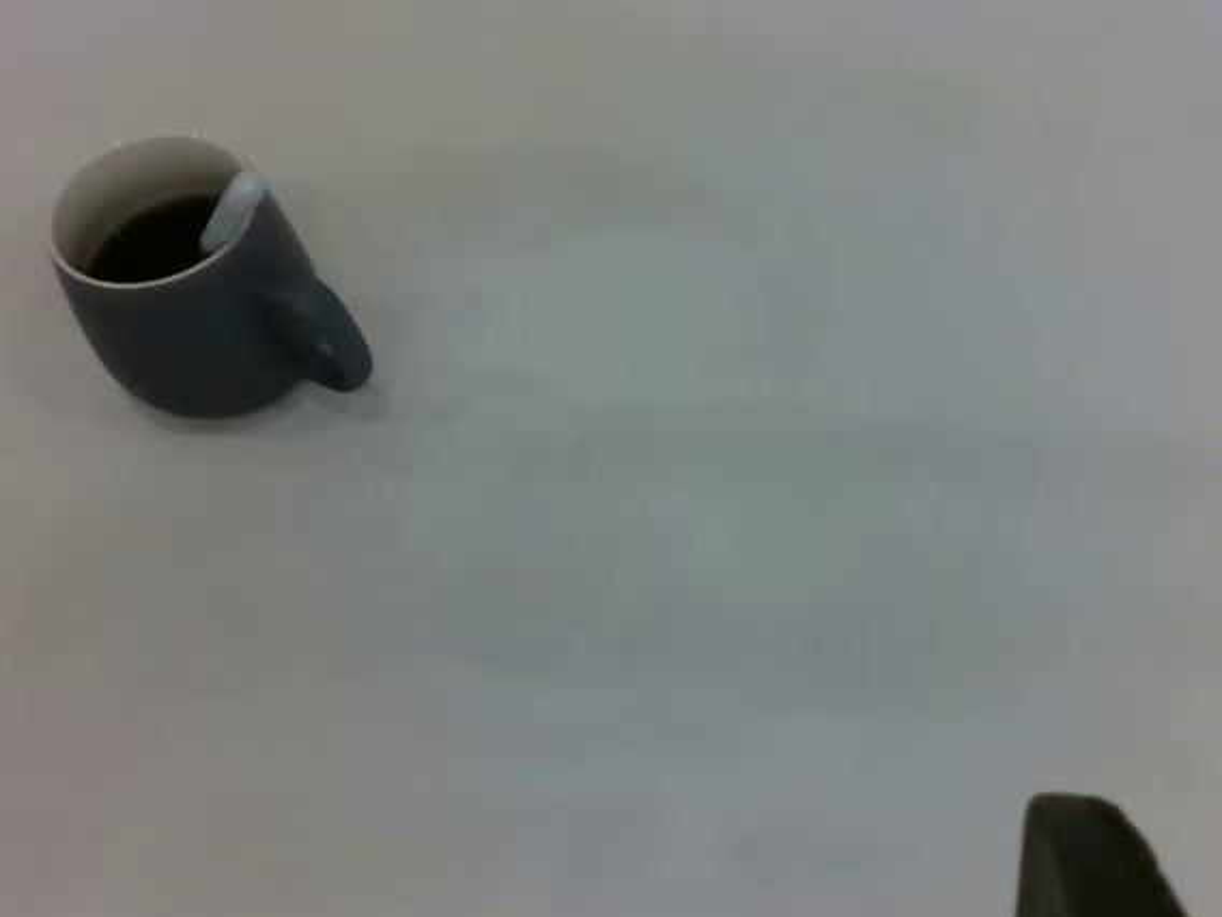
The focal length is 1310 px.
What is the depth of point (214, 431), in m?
0.628
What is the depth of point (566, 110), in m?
0.735
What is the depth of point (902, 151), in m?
0.723
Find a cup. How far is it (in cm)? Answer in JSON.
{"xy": [183, 334], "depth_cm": 56.4}
